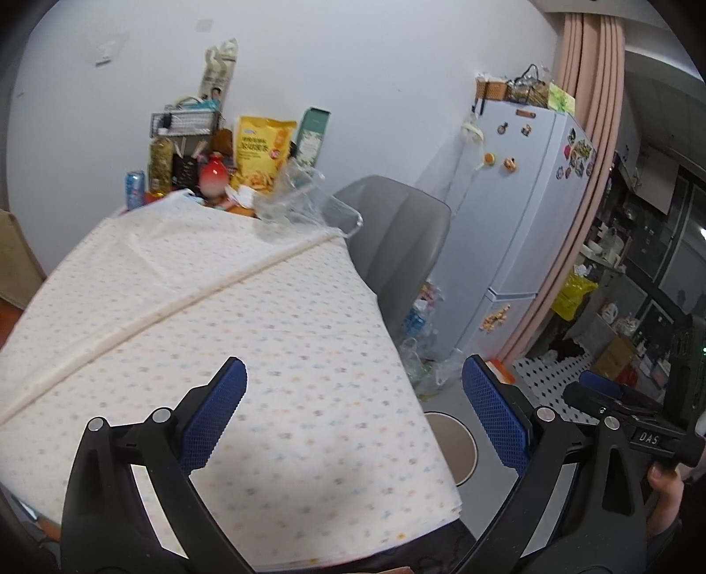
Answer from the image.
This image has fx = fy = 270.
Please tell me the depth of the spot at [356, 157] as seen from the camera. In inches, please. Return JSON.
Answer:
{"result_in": 44.3}
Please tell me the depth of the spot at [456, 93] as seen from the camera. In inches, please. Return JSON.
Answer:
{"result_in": 41.1}
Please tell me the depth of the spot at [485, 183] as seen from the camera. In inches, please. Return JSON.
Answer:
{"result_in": 42.8}
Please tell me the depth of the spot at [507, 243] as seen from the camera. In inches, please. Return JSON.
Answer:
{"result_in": 39.9}
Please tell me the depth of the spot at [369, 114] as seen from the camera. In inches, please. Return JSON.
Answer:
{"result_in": 40.4}
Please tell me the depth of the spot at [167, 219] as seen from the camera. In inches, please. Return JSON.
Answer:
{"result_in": 19.9}
